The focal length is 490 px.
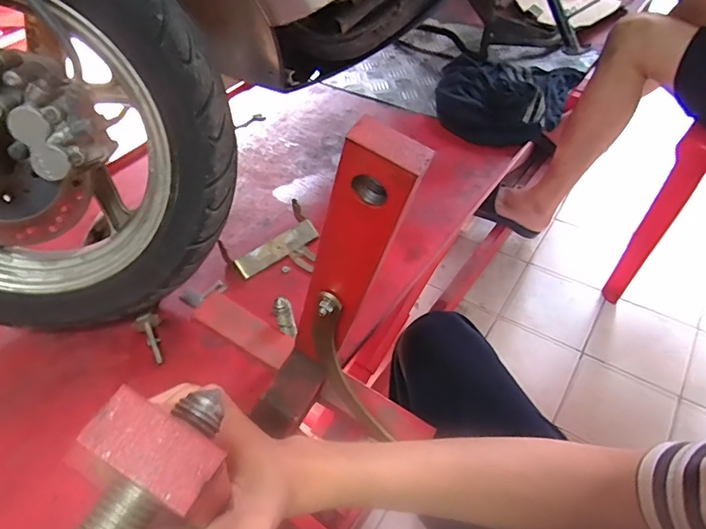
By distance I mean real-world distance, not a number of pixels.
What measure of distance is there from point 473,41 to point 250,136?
0.636 m

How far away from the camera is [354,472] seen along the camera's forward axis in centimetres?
30.3

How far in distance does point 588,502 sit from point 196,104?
1.600ft

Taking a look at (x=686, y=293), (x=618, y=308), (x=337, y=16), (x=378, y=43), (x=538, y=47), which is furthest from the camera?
(x=686, y=293)

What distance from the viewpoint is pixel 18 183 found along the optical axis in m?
0.507

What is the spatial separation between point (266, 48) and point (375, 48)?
0.538 ft

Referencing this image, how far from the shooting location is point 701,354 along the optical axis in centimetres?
113.3

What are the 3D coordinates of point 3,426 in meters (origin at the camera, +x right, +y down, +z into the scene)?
(-0.387, 0.180, 0.543)

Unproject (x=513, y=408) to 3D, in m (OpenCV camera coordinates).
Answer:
(0.181, 0.162, 0.552)

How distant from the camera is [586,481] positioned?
1.126ft

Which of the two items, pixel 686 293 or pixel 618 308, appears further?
pixel 686 293

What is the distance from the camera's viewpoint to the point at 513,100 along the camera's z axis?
86.5 centimetres

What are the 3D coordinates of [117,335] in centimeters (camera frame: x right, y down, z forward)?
(-31.2, 9.3, 64.9)

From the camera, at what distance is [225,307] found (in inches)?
21.45

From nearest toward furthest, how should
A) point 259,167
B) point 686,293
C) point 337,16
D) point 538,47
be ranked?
point 337,16 < point 259,167 < point 538,47 < point 686,293

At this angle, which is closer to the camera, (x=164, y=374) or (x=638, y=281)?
(x=164, y=374)

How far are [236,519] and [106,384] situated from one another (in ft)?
1.462

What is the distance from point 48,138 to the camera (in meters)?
0.431

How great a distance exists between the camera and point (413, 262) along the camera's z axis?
683 millimetres

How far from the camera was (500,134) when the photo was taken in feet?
2.834

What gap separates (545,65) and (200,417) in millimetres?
1125

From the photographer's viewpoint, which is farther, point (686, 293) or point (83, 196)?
point (686, 293)

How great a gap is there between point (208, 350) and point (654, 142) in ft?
4.126
